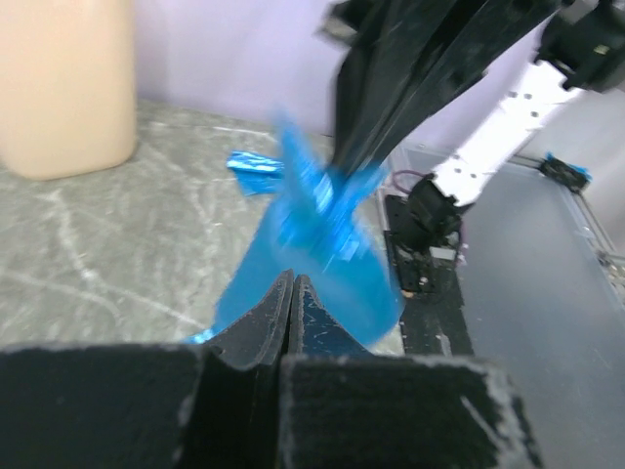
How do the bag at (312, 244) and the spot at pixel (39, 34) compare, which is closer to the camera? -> the bag at (312, 244)
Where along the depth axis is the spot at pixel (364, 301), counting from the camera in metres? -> ~0.210 metres
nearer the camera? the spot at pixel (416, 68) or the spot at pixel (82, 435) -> the spot at pixel (82, 435)
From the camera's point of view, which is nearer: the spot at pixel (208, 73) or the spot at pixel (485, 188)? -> the spot at pixel (208, 73)
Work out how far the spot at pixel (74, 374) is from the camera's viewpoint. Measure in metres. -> ~0.033 metres
